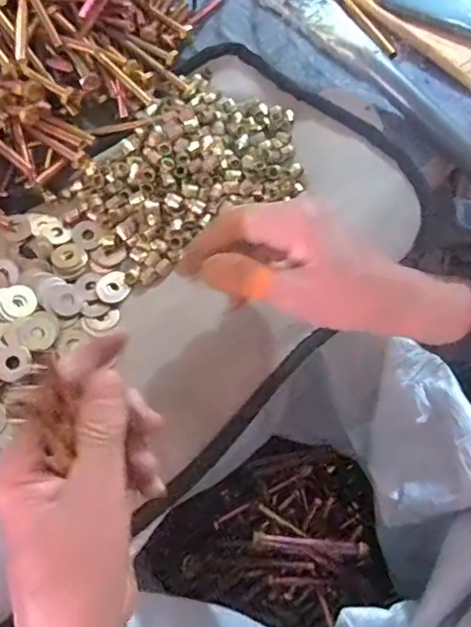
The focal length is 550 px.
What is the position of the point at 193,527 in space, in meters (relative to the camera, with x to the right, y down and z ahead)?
(-0.043, 0.218, 0.611)

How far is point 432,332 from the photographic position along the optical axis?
0.302 metres

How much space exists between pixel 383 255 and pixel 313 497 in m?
0.404

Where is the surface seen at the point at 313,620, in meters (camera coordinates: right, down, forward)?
(0.082, 0.315, 0.623)

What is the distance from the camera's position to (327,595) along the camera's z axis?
59.8cm

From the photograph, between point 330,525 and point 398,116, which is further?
point 330,525

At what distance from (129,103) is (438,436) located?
1.197ft

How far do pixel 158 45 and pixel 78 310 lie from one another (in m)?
0.233

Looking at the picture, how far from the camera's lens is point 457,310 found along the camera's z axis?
0.298 metres

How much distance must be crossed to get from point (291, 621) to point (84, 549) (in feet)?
1.449

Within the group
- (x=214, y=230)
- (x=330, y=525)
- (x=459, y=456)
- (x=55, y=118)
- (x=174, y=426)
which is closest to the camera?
(x=214, y=230)

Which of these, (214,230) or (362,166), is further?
(362,166)

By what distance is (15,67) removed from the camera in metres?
0.375

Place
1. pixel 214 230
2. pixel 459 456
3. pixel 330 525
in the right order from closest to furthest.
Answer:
1. pixel 214 230
2. pixel 459 456
3. pixel 330 525

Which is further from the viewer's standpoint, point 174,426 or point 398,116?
point 398,116

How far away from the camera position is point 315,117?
0.429 m

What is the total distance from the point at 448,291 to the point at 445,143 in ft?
0.593

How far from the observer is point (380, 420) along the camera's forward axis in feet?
1.605

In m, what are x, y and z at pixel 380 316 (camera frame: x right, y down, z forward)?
(0.079, 0.000, 0.297)

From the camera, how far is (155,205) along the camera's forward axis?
1.268 ft

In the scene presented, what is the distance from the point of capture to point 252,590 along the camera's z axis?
0.601 meters

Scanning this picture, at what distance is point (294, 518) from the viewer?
24.33 inches

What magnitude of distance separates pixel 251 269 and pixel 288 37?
294mm
